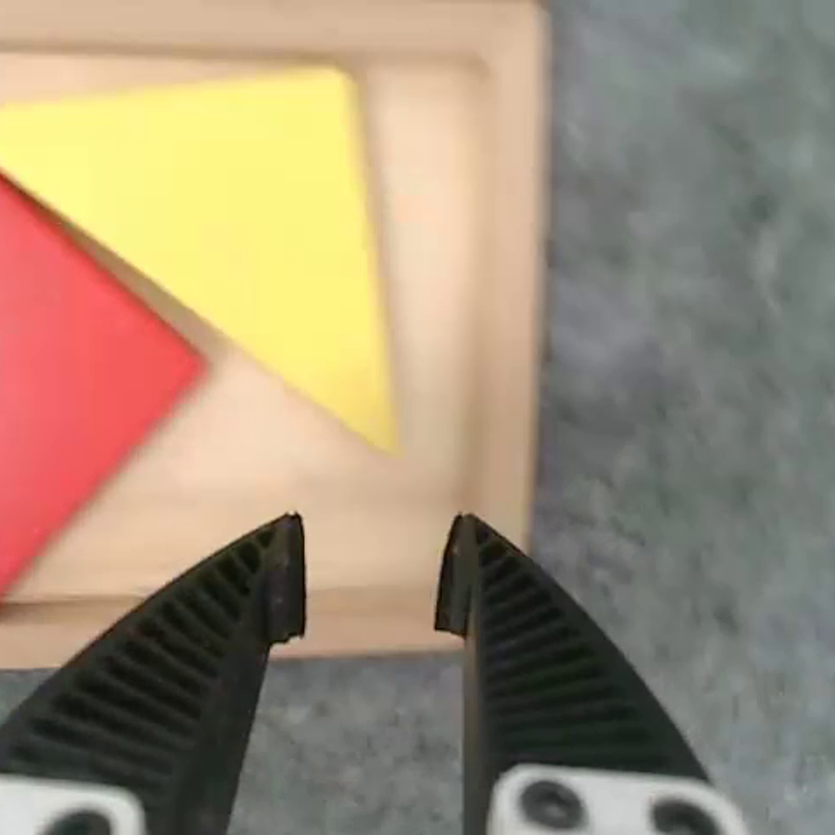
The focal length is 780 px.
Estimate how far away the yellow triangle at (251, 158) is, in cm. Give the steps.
Real size ≈ 4.8 cm
Opposite edges: (159, 284), (317, 68)
Apparent size = sqrt((317 - 159)^2 + (284 - 68)^2) = 268 px
Depth = focal length * real size / apparent size = 780 * 4.8 / 268 = 14.0 cm
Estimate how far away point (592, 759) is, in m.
0.081
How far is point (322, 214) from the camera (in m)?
0.144
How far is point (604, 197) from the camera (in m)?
0.156
